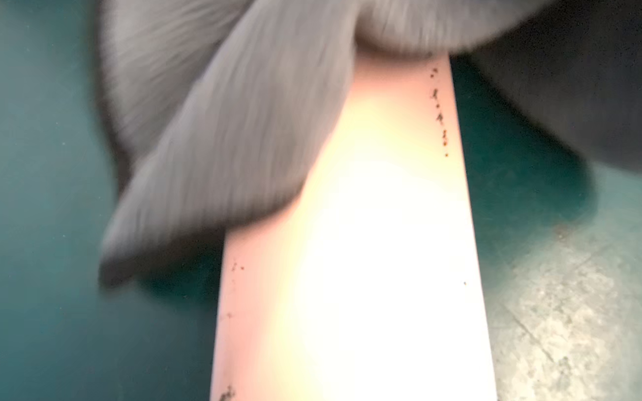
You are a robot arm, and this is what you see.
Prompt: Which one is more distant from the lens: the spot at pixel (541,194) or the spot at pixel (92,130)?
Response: I think the spot at pixel (92,130).

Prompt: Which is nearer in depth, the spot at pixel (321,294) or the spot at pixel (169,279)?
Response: The spot at pixel (321,294), I think.

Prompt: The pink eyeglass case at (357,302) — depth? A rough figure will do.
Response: Its depth is about 9cm.

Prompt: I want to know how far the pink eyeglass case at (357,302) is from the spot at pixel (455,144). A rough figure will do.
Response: They're about 5cm apart.

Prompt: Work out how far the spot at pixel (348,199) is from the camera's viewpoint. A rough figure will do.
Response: Its depth is about 9cm.

